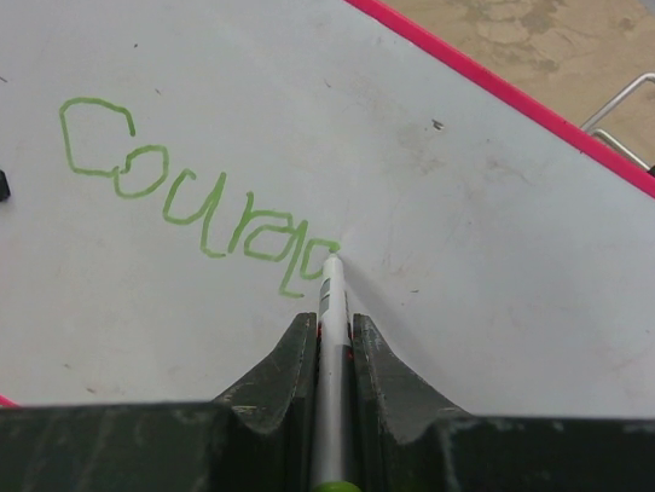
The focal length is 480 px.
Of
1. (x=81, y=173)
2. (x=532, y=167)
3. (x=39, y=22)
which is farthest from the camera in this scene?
(x=81, y=173)

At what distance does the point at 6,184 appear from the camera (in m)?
0.224

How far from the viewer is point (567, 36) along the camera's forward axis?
0.405m

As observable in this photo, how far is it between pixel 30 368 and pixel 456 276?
9.08 inches

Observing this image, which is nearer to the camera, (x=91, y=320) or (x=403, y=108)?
(x=403, y=108)

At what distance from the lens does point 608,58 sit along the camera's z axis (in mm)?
395

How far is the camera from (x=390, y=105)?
0.584ft

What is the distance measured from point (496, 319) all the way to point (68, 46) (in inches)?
8.20

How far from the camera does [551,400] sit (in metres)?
0.203

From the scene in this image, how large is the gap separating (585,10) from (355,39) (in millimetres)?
348

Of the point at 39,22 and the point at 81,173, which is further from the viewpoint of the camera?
the point at 81,173

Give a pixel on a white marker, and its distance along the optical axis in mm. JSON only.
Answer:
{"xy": [331, 333], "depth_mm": 131}

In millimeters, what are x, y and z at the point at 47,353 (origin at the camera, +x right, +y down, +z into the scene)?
(-149, 57, 253)

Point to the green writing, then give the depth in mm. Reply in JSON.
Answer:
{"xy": [207, 212], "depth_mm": 210}

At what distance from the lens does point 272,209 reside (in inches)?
7.99

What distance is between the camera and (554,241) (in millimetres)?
180

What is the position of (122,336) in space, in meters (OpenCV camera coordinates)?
(-0.104, 0.046, 0.241)

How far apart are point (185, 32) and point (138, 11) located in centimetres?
2.0

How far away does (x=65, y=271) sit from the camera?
0.770 feet
